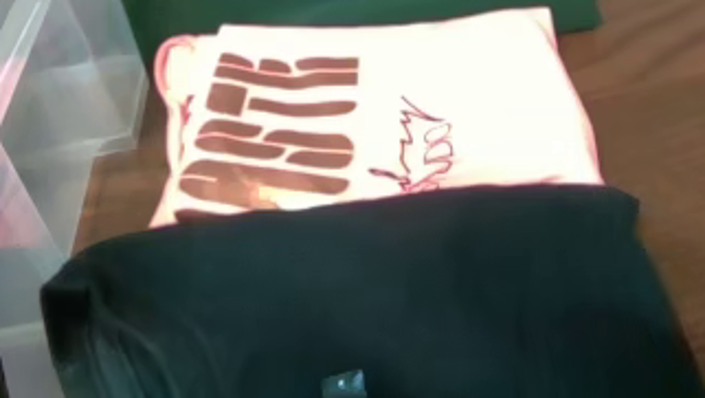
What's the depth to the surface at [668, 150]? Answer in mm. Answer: 295 mm
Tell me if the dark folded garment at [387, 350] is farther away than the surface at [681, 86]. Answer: no
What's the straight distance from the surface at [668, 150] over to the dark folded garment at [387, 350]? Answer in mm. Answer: 161 mm
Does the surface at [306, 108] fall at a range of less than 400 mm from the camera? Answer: yes
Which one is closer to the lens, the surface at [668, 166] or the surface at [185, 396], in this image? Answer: the surface at [185, 396]
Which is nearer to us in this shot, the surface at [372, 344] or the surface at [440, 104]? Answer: the surface at [372, 344]
